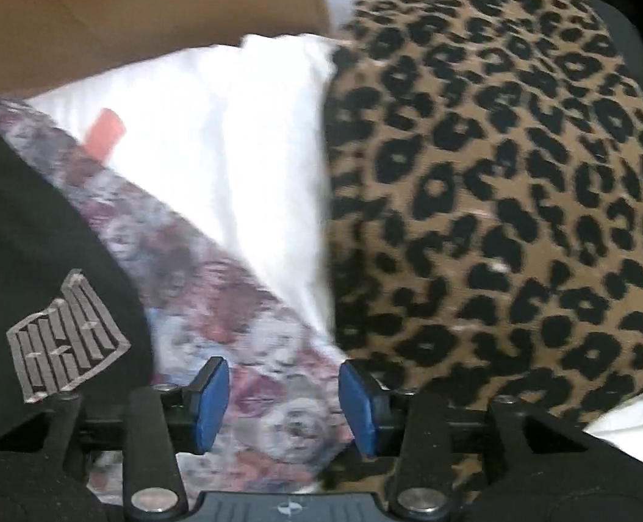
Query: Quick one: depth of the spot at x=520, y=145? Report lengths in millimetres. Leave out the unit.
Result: 199
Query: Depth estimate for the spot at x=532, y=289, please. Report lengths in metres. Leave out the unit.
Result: 0.188
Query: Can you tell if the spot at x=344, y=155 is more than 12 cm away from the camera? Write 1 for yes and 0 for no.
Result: 1
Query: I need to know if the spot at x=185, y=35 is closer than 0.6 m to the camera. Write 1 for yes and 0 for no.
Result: 1
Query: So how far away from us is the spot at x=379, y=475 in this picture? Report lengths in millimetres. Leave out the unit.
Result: 189
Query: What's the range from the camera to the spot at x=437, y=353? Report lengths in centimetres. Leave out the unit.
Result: 20.3
